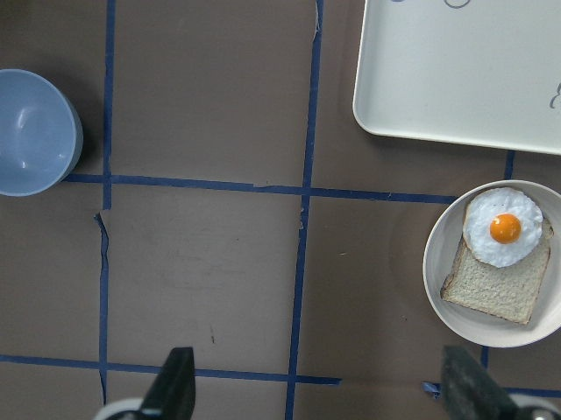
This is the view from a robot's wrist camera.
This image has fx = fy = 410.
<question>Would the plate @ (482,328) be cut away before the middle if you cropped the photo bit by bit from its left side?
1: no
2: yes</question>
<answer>1: no</answer>
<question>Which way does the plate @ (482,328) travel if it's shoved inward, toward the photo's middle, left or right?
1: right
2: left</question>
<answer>2: left</answer>
